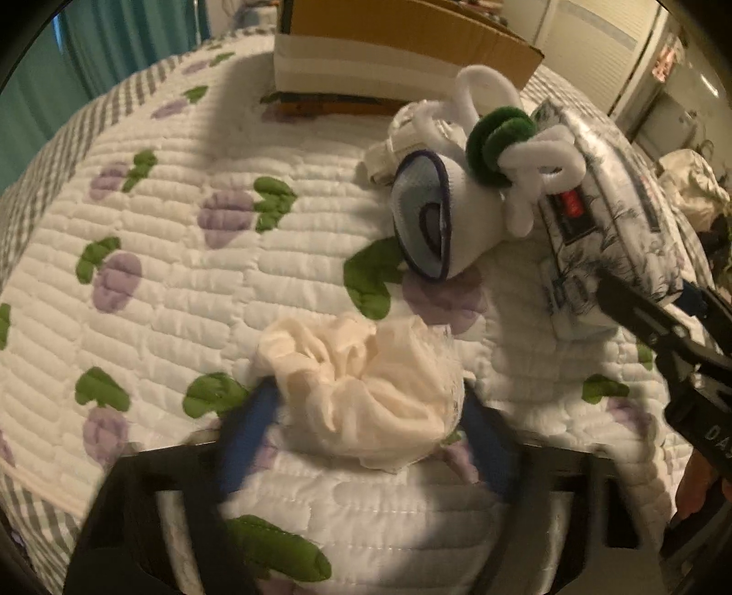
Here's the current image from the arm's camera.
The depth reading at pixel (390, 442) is 8.9 centimeters.
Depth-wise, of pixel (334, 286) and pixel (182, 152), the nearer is pixel (334, 286).
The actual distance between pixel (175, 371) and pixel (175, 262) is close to 6.7 centimeters.
